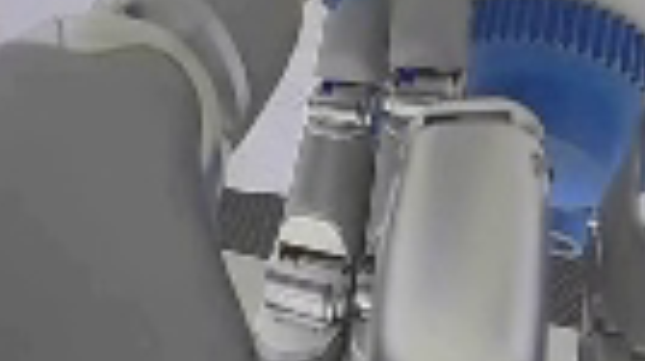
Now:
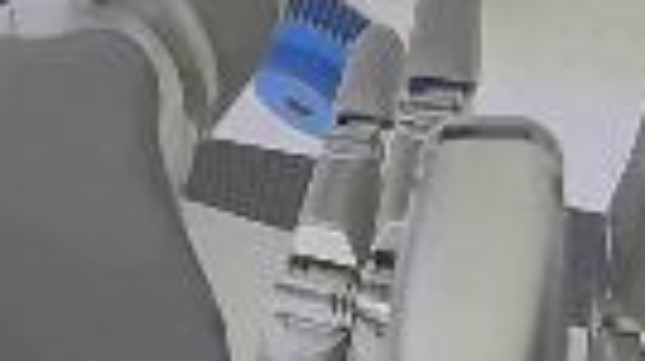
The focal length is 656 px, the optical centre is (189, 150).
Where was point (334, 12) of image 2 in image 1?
[596, 31]
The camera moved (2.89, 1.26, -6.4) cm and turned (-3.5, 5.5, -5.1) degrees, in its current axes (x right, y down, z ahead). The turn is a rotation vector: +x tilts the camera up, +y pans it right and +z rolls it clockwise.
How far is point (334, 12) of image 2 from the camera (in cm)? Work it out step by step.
In image 1: (596, 31)
Lens distortion: too large to triangulate
Estimated depth ≈ 18.3 cm
